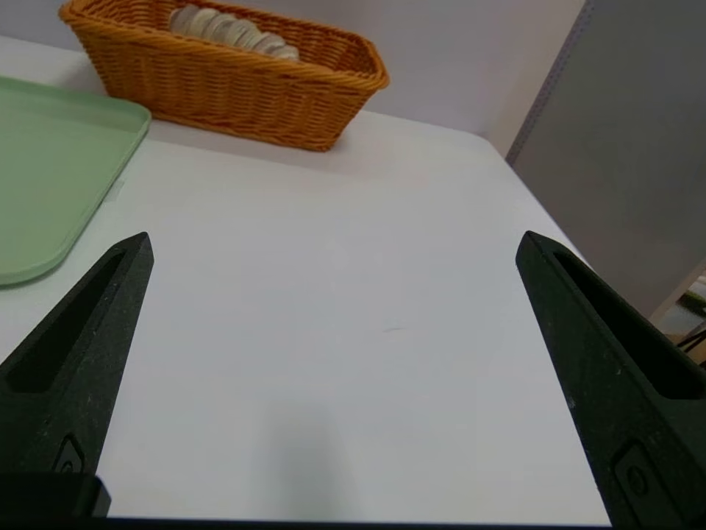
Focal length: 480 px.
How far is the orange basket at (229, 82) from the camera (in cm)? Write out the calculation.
Real span ≈ 25.7 cm
Edge pixels: (76, 37), (369, 98)
Span in pixels = √((369 - 76)² + (98 - 37)²) = 299 px
Distance = focal length × real span / span in pixels = 480 × 25.7 / 299 = 41.3 cm
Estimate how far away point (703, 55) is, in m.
0.650
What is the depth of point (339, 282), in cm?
32.2
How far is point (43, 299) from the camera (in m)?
0.258
